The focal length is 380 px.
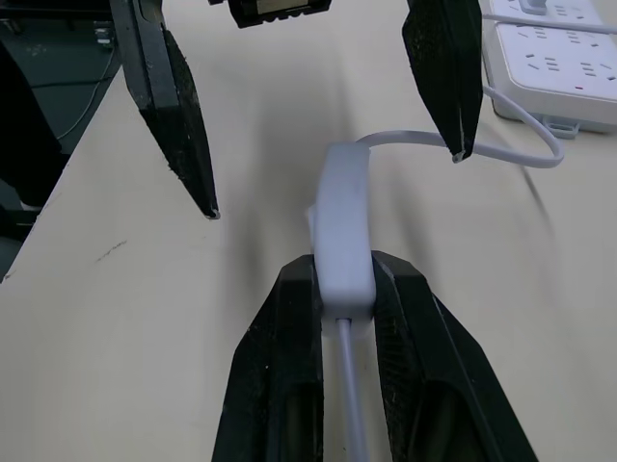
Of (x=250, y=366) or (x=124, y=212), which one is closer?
(x=250, y=366)

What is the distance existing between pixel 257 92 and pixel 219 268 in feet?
0.454

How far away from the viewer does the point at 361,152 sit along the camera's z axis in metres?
0.106

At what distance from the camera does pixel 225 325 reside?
17.0cm

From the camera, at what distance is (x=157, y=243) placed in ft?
0.627

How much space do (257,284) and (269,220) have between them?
3.7 cm

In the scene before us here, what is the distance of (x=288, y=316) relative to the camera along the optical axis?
0.071m

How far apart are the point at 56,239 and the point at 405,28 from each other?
0.185 meters

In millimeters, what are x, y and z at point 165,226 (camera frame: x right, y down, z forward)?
(-72, -2, 197)

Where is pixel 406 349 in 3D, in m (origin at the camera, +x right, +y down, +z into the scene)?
(0.018, 0.020, 0.065)

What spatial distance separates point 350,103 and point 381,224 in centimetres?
10.4

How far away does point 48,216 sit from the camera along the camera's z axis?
197mm

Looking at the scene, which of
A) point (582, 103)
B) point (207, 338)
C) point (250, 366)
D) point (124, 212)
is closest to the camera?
point (250, 366)

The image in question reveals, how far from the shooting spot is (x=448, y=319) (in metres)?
0.070

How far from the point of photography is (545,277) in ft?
0.650

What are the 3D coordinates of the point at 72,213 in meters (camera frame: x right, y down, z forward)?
(-0.121, -0.009, 0.199)

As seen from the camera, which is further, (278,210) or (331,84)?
(331,84)

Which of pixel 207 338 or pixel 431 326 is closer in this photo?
pixel 431 326

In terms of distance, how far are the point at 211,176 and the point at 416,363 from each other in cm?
7.1

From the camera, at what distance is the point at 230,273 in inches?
7.27

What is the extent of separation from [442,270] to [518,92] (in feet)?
0.481

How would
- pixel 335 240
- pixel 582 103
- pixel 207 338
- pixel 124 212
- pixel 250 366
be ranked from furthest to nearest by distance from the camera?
pixel 582 103 → pixel 124 212 → pixel 207 338 → pixel 335 240 → pixel 250 366

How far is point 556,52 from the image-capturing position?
0.277 meters
